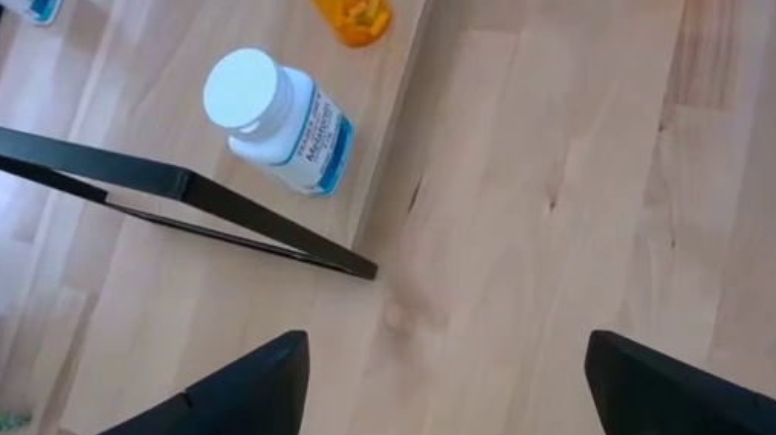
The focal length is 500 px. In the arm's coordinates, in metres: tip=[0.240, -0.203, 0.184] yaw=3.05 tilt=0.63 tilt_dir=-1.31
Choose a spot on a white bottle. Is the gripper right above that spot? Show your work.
White bottle: pixel (265, 101)
Spot straight below the gripper: (499, 381)
Offset right in the picture ~ -0.089 m
Offset up in the picture ~ 0.120 m
Picture right, in the arm's axes = (cos(yaw), sin(yaw)) = (cos(3.05), sin(3.05)) = (-0.996, 0.091)
Picture up, in the arm's axes = (-sin(yaw), cos(yaw)) = (-0.091, -0.996)
Move = offset right * picture right + offset up * picture up = -0.089 * (-0.996, 0.091) + 0.120 * (-0.091, -0.996) = (0.078, -0.128) m
Target = tip + move = (0.240, -0.203) + (0.078, -0.128) = (0.318, -0.331) m
Length of the move = sqrt(0.078**2 + (-0.128)**2) = 0.150 m
Lined up (within 0.02 m)? 0.150 >= 0.02, so no
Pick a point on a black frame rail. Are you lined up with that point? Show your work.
Black frame rail: pixel (34, 156)
Spot straight below the gripper: (499, 381)
Offset right in the picture ~ -0.155 m
Offset up in the picture ~ 0.078 m
Picture right, in the arm's axes = (cos(yaw), sin(yaw)) = (cos(3.05), sin(3.05)) = (-0.996, 0.091)
Picture up, in the arm's axes = (-sin(yaw), cos(yaw)) = (-0.091, -0.996)
Move = offset right * picture right + offset up * picture up = -0.155 * (-0.996, 0.091) + 0.078 * (-0.091, -0.996) = (0.147, -0.092) m
Target = tip + move = (0.240, -0.203) + (0.147, -0.092) = (0.387, -0.295) m
Length of the move = sqrt(0.147**2 + (-0.092)**2) = 0.173 m
Lined up (within 0.02 m)? 0.173 >= 0.02, so no
